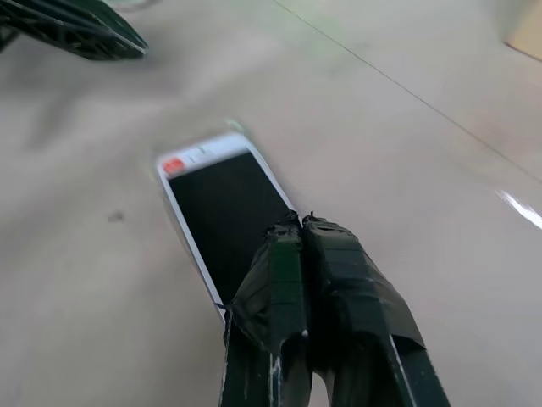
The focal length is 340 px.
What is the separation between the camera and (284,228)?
0.086m

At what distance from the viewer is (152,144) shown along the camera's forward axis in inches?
7.89

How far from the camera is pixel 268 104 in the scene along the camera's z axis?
0.725 feet

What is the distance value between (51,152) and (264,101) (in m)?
0.134

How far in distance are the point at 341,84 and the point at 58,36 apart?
18.1 cm

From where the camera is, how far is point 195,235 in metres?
0.169

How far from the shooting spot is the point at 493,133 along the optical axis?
213mm

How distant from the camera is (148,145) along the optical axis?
20.0cm

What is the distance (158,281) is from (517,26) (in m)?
0.326

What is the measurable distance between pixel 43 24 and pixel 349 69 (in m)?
0.193

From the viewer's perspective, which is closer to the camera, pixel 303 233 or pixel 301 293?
pixel 301 293

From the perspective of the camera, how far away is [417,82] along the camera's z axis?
0.775 ft

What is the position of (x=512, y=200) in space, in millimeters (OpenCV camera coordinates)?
(139, -1, 187)

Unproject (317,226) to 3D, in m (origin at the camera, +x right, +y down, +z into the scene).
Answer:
(0.013, 0.006, 0.084)

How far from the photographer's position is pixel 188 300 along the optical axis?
0.153 metres

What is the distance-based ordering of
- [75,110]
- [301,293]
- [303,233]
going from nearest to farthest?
1. [301,293]
2. [303,233]
3. [75,110]

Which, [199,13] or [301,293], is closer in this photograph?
[301,293]

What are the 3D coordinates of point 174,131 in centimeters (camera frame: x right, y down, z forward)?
(-5.7, -4.4, 20.6)

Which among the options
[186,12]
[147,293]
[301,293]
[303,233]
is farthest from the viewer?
[186,12]

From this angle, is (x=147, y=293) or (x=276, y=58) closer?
(x=147, y=293)

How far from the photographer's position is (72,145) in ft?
0.646

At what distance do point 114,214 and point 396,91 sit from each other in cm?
19.7
